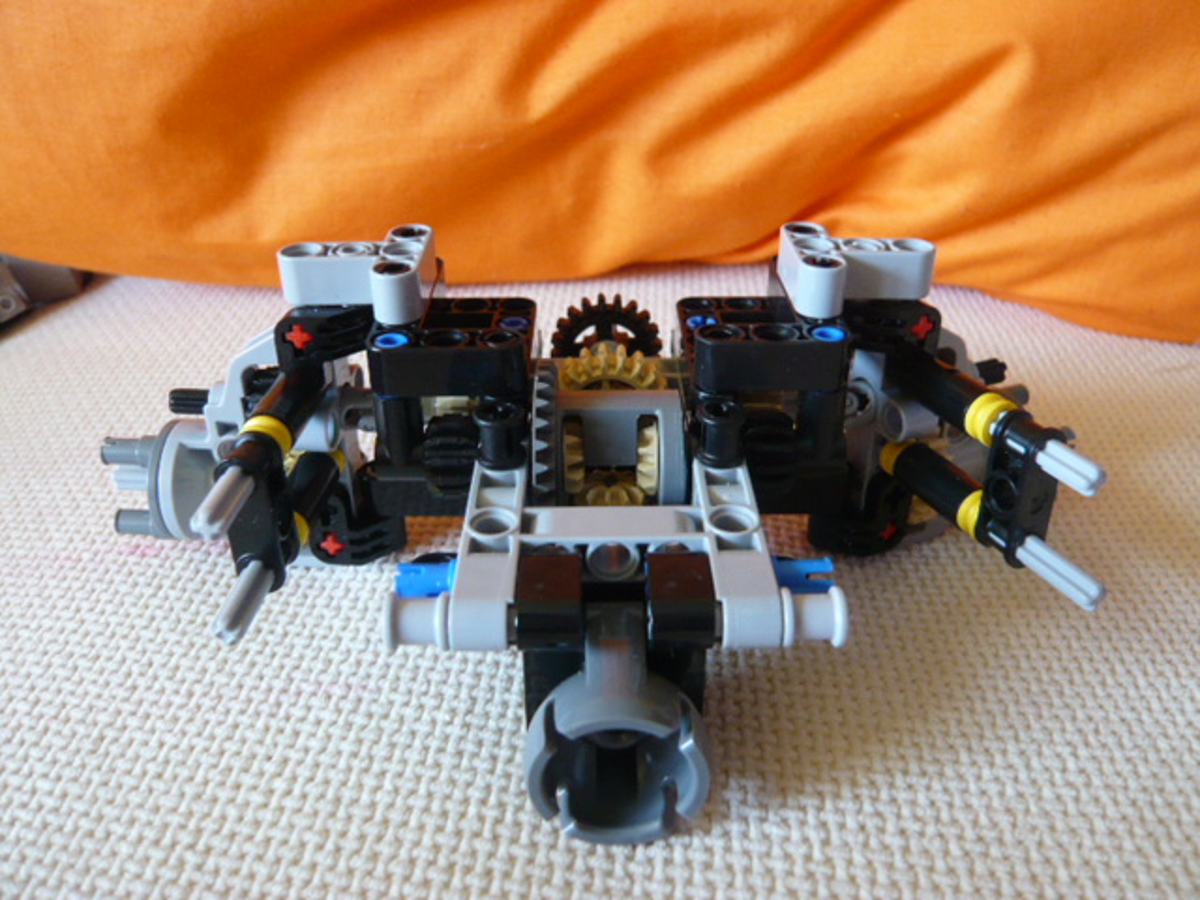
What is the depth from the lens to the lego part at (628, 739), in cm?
12.1
